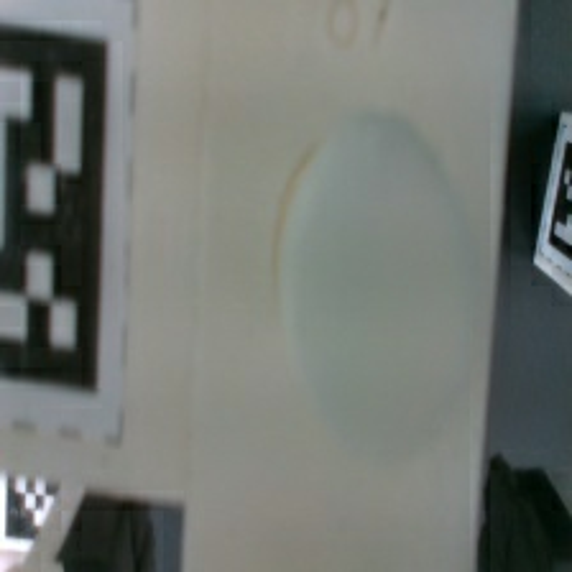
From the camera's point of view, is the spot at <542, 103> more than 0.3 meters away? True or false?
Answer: False
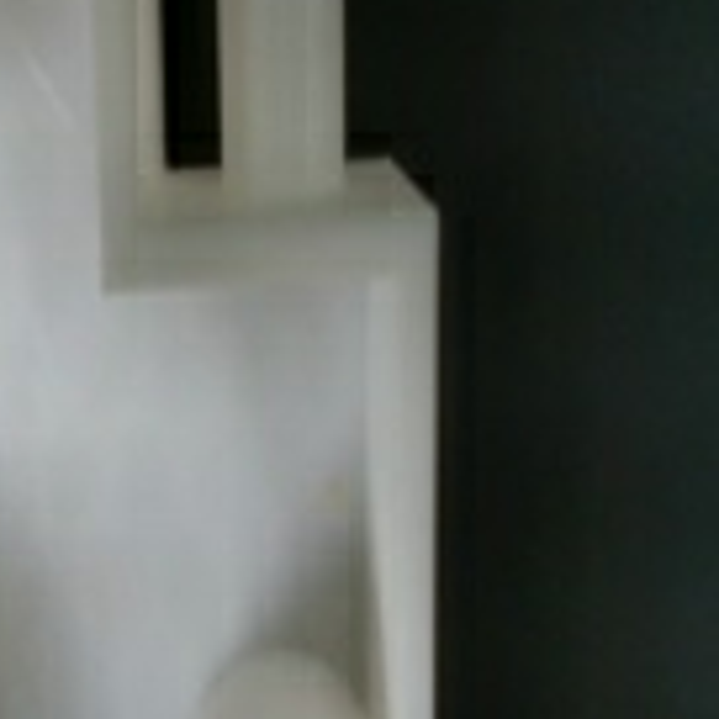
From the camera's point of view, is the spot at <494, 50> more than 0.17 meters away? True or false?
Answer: False
